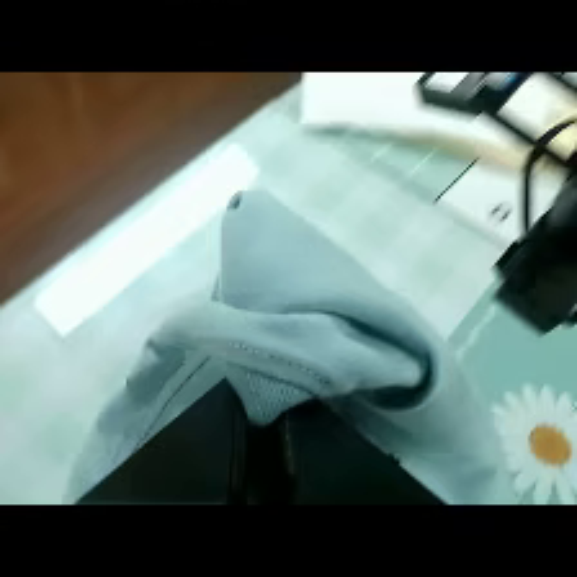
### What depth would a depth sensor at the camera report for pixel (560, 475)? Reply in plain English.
Estimated at 55.9 centimetres.

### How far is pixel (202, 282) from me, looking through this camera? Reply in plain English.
It's about 65.5 centimetres away.

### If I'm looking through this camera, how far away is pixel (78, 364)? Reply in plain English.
Roughly 59.9 centimetres from the viewpoint.

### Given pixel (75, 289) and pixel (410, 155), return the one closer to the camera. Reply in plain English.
Pixel (75, 289), I think.

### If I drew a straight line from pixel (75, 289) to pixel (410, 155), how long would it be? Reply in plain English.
approx 43.0 centimetres

